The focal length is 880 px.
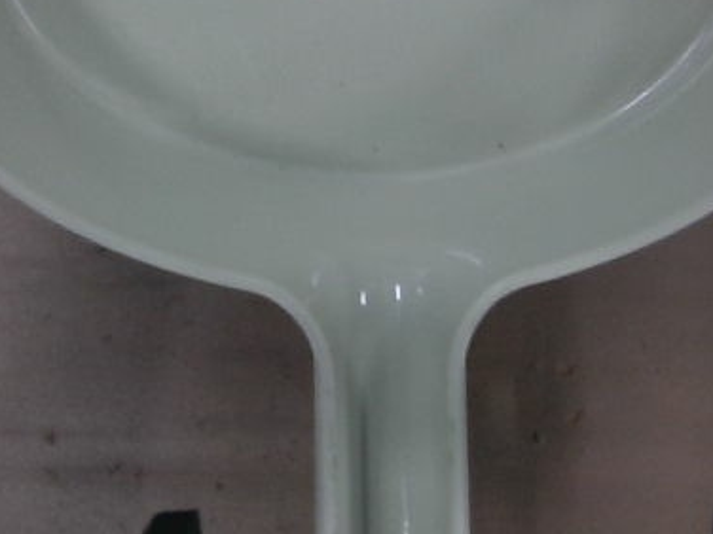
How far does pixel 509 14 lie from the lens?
218 millimetres

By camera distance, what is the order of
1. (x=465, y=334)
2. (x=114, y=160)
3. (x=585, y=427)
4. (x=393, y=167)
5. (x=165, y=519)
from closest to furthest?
1. (x=165, y=519)
2. (x=465, y=334)
3. (x=114, y=160)
4. (x=393, y=167)
5. (x=585, y=427)

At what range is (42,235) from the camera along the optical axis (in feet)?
0.772

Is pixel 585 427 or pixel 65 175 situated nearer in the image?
pixel 65 175

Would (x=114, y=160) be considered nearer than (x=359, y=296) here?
No

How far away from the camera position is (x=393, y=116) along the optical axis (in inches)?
8.86

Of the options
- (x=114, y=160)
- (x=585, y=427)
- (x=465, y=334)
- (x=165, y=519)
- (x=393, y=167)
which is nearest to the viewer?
(x=165, y=519)

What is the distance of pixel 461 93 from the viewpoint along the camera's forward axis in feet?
0.733

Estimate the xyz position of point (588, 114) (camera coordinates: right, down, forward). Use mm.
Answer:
(60, -39, 223)

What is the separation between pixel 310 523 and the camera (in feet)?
0.835

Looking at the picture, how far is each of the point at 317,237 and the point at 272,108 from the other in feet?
0.160

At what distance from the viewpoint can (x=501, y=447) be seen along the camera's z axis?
0.249 m

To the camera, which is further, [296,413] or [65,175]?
[296,413]

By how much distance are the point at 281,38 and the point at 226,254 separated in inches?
2.76

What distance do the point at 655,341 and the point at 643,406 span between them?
0.062ft

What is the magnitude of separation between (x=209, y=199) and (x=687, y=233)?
12.7 cm

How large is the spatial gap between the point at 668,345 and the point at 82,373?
0.160 m

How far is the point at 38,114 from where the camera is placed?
0.197 meters

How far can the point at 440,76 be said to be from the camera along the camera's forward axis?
0.222 meters

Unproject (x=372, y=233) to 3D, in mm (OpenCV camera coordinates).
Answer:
(4, -7, 195)

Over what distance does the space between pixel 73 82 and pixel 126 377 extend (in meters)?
0.080

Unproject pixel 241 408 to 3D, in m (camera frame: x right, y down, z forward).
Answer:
(-0.031, 0.039, 0.246)

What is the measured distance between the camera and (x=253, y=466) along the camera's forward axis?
9.87 inches
